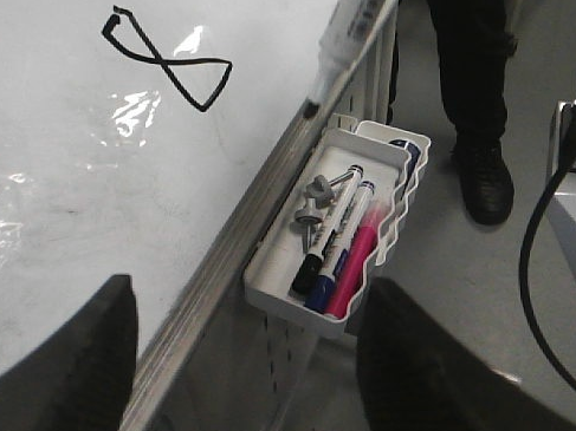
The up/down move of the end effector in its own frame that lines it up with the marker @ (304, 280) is 18.8 centimeters down.
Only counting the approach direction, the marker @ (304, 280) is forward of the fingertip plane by 30.2 centimeters.
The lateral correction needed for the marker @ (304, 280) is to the right.
